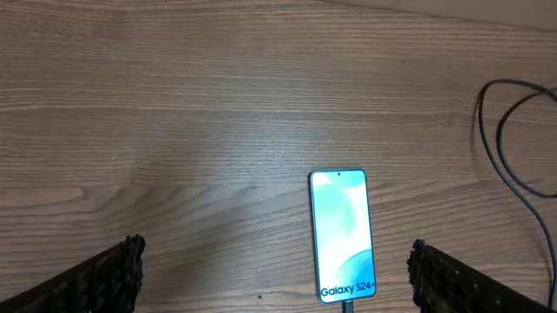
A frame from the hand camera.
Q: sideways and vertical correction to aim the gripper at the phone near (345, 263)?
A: Right: 80 millimetres and down: 196 millimetres.
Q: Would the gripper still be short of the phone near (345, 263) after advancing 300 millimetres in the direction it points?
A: No.
